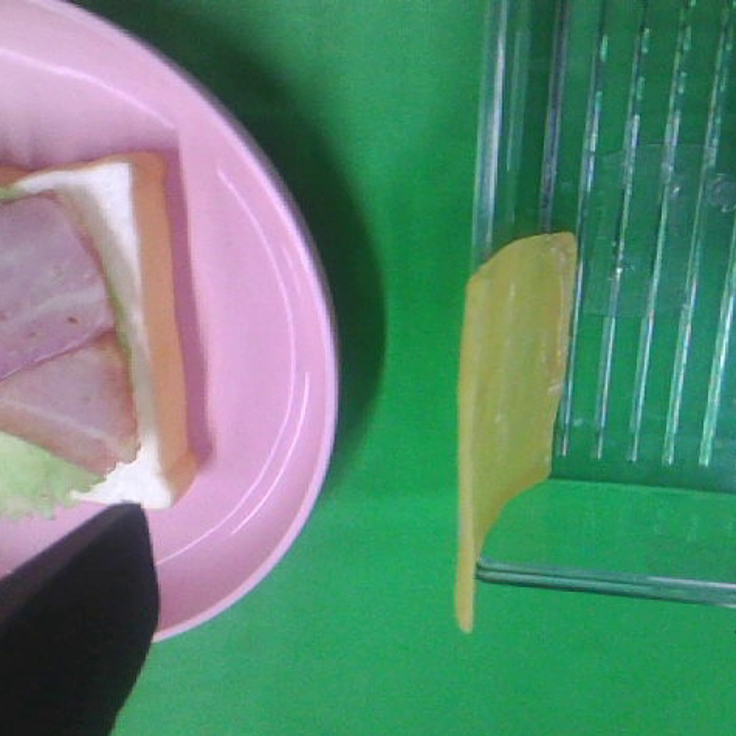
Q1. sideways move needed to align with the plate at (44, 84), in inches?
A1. 4.5 in left, approximately.

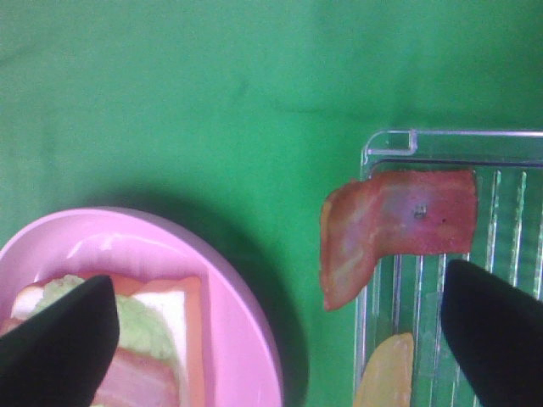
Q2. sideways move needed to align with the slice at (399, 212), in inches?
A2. 2.7 in right, approximately.

